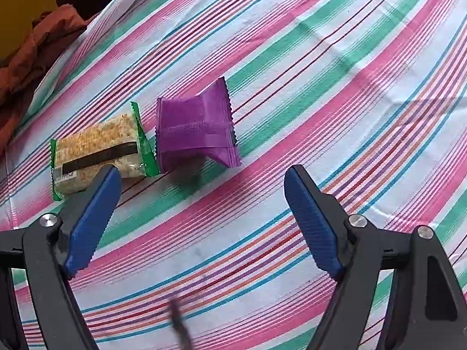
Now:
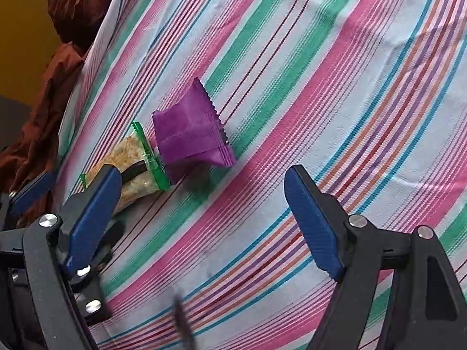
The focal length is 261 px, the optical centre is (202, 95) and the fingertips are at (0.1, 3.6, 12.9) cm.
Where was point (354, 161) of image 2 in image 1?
[342, 186]
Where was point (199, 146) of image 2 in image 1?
[209, 141]
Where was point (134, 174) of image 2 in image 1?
[121, 153]
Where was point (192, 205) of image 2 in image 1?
[174, 198]
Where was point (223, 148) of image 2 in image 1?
[231, 149]
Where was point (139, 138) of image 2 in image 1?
[134, 119]
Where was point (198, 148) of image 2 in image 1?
[208, 143]
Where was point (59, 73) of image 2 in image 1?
[57, 30]
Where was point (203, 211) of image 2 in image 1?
[186, 207]
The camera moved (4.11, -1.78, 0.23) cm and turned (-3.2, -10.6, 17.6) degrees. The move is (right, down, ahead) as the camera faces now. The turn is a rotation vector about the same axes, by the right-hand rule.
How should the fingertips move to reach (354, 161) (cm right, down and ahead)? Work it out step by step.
Same point in image 1: (342, 186)
Lens distortion: too large to triangulate
Depth ≈ 11.6 cm
Right of the camera ≈ 7.9 cm
Down from the camera ≈ 3.4 cm
Offset = (right, down, depth) − fingertips = (7.9, 3.4, 11.6) − (0.1, 3.6, 12.9) = (7.8, -0.2, -1.3) cm
Would the fingertips close on that exact spot? no
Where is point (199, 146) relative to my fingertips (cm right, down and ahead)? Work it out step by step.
Same point in image 1: (209, 141)
Lens distortion: small
Without the rotation = (209, 141) rotated by (3.2, 10.6, -17.6) degrees = (269, 116)
Disparity in x = 269 − 199 = 70 px
Pixels from centre = 269 − 202 = 67 px
Depth = (focal length × move right − pixels from centre × move ahead) / disparity = (261 × 4.11 − 67 × 0.23) / 70 = (1072.71 − 15.41) / 70 = 1057.3 / 70 = 15.1 cm
Right of the camera = (x − centre x) × depth / focal length = (199 − 202) × 15.1 / 261 = -0.2 cm
Down from the camera = (y − centre y) × depth / focal length = (146 − 95) × 15.1 / 261 = 3.0 cm
Offset = (right, down, depth) − fingertips = (-0.2, 3.0, 15.1) − (0.1, 3.6, 12.9) = (-0.3, -0.6, 2.2) cm
Would the fingertips close on that exact spot? no
